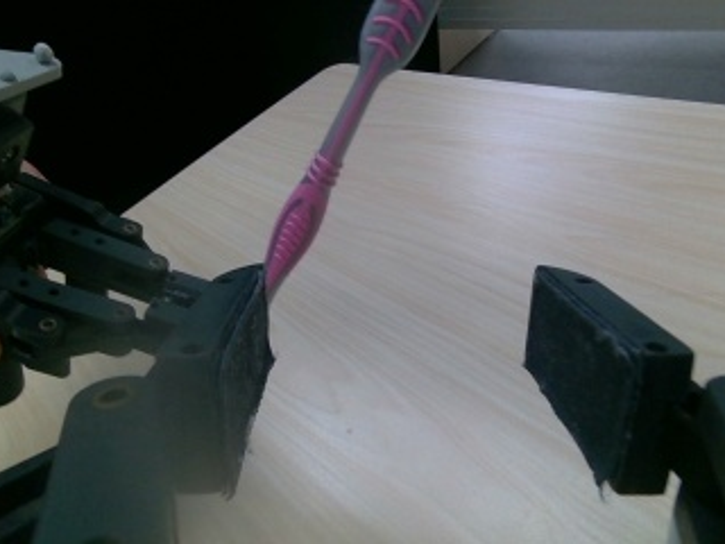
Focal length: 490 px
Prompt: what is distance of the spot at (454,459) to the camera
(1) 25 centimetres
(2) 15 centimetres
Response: (1)

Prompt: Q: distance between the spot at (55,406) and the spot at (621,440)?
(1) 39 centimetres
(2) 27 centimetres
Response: (1)

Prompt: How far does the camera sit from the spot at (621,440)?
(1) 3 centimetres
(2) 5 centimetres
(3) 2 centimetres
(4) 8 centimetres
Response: (4)

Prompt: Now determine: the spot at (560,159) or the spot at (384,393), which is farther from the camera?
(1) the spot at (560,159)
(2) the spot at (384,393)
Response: (1)

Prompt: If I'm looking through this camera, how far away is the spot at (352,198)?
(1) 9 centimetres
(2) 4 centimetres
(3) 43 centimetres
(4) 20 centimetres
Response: (3)

